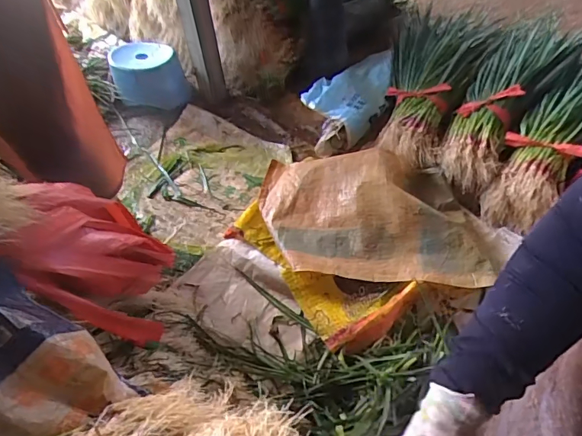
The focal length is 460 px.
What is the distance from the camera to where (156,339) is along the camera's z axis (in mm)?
971

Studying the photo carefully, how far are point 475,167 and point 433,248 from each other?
0.303 m

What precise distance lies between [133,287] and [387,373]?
2.025ft

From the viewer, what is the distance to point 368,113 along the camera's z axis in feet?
5.366

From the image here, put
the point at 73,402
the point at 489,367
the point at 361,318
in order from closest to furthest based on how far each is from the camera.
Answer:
the point at 489,367
the point at 73,402
the point at 361,318

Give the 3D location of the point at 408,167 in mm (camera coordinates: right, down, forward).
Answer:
(385, -166, 1509)

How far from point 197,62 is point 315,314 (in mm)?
1076

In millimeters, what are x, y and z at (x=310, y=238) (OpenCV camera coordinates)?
(59, 60, 1375)

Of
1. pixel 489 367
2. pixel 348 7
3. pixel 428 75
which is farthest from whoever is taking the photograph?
pixel 348 7

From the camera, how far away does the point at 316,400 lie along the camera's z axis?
1.081 m

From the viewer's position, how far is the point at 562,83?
1.478m

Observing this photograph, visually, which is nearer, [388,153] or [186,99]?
[388,153]

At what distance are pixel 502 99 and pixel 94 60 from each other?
1618 mm

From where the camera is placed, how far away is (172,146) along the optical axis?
172.7cm

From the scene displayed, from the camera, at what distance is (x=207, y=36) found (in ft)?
5.428

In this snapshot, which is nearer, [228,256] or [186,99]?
[228,256]

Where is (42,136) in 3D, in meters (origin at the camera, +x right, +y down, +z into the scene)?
(-0.596, -0.195, 1.101)

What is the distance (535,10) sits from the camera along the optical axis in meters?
1.819

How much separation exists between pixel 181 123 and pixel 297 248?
2.473 feet

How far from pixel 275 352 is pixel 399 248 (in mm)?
460

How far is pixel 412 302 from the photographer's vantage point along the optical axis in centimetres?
124.8

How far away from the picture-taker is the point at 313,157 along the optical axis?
1.627 m
